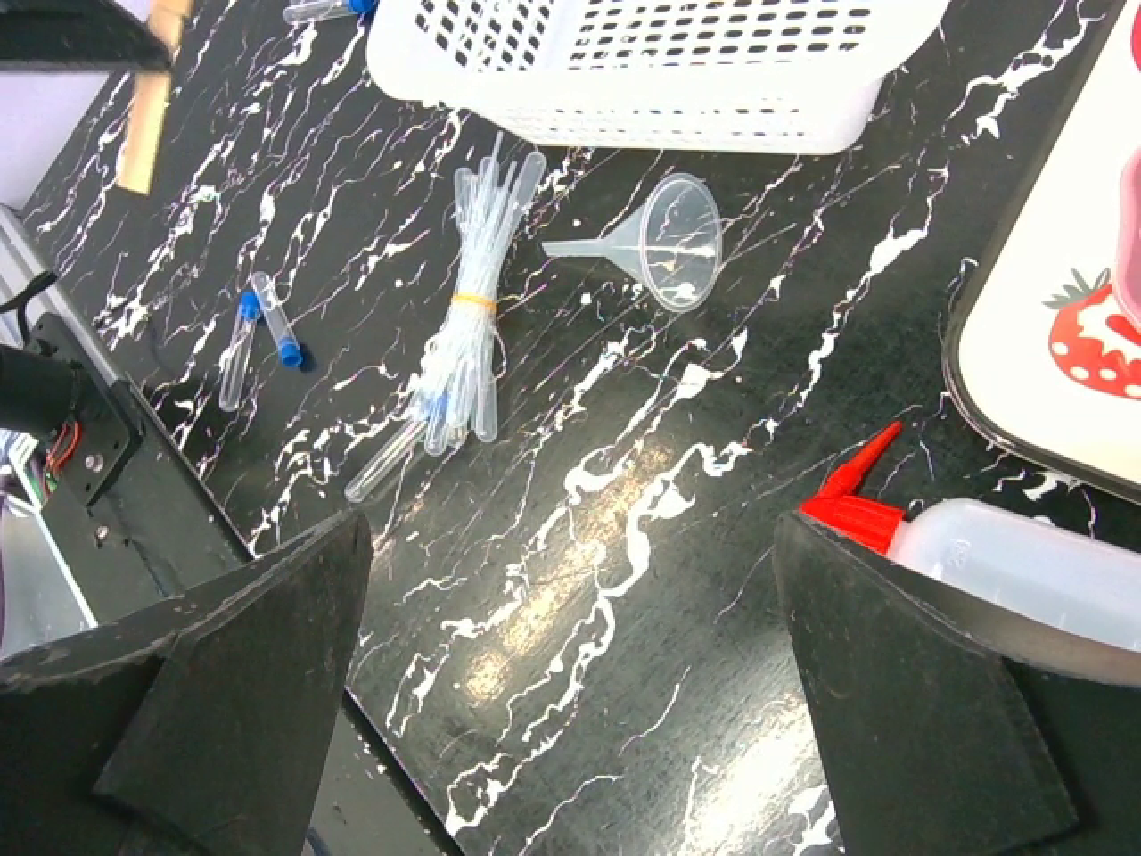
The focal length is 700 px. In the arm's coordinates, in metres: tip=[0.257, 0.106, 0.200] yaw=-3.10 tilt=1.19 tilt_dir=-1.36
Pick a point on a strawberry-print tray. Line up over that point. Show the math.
Strawberry-print tray: at (1050, 357)
Spot straight below the gripper: (741, 584)
Error right in the picture ≈ 0.134 m
Error up in the picture ≈ 0.084 m
Picture right, in the arm's axes = (cos(yaw), sin(yaw)) = (cos(-3.10), sin(-3.10)) = (-0.999, -0.042)
Picture up, in the arm's axes = (-sin(yaw), cos(yaw)) = (0.042, -0.999)
Move = error right × picture right + error up × picture up = 0.134 × (-0.999, -0.042) + 0.084 × (0.042, -0.999) = (-0.130, -0.090) m
New position = tip + move = (0.257, 0.106) + (-0.130, -0.090) = (0.127, 0.016) m
Length of the move = √((-0.130)² + (-0.090)²) = 0.158 m
Lined up before the move (within 0.02 m)? 0.158 ≥ 0.02, so no
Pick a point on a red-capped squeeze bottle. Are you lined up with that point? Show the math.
Red-capped squeeze bottle: at (1024, 571)
Spot straight below the gripper: (741, 584)
Error right in the picture ≈ 0.104 m
Error up in the picture ≈ -0.003 m
Picture right, in the arm's axes = (cos(yaw), sin(yaw)) = (cos(-3.10), sin(-3.10)) = (-0.999, -0.042)
Picture up, in the arm's axes = (-sin(yaw), cos(yaw)) = (0.042, -0.999)
Move = error right × picture right + error up × picture up = 0.104 × (-0.999, -0.042) + (-0.003) × (0.042, -0.999) = (-0.104, -0.001) m
New position = tip + move = (0.257, 0.106) + (-0.104, -0.001) = (0.153, 0.105) m
Length of the move = √((-0.104)² + (-0.001)²) = 0.104 m
Lined up (within 0.02 m)? 0.104 ≥ 0.02, so no
